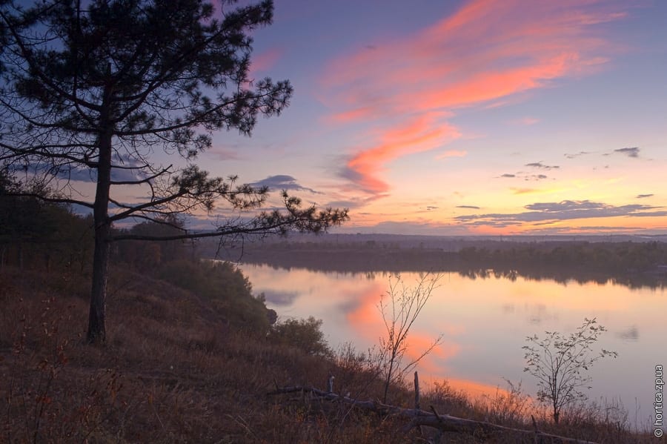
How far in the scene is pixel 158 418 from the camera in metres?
4.14

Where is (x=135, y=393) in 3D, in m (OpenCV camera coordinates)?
(-2.23, 1.94, 4.87)

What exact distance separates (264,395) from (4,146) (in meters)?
5.78

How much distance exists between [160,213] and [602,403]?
14126mm

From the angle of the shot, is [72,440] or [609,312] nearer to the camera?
[72,440]

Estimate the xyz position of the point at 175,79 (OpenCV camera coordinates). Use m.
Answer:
(-2.83, -2.54, 7.72)

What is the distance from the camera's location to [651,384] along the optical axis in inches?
650

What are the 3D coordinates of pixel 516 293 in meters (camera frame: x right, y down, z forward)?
(17.45, 6.87, 41.28)

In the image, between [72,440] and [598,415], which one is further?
[598,415]

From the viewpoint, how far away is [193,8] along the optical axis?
727 cm

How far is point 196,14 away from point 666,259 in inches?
2754

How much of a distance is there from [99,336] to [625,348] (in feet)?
75.5

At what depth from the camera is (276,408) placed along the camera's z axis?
17.1 feet

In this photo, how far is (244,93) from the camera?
8.38 metres

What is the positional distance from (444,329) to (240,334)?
54.3 feet

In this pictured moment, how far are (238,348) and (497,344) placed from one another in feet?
58.4

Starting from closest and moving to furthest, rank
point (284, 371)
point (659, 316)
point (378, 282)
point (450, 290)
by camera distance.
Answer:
point (284, 371) → point (659, 316) → point (450, 290) → point (378, 282)

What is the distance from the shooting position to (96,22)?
21.4 ft

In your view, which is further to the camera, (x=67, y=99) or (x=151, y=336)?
(x=151, y=336)

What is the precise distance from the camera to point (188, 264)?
42062mm

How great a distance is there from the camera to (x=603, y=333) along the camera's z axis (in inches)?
953

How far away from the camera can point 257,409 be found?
5.68 metres

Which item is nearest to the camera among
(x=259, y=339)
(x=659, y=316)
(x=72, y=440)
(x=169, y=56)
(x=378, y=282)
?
(x=72, y=440)
